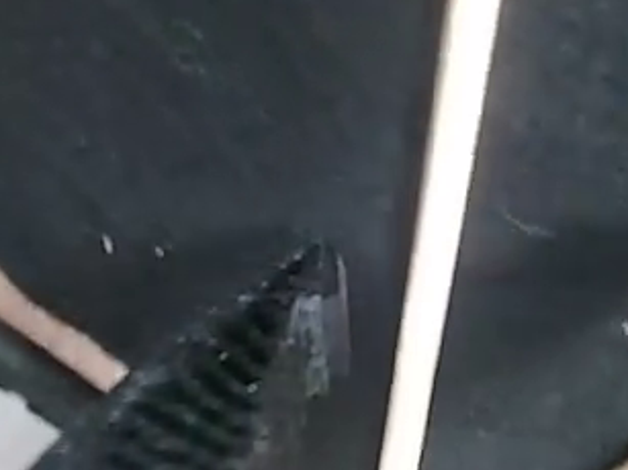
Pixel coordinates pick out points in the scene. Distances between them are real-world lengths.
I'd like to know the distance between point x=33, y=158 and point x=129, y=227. 16 mm
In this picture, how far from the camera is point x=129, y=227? 133 mm
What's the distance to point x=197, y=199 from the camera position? 130 mm
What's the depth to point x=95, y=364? 148 mm
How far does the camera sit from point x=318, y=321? 123 mm
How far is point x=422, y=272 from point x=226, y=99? 37 mm
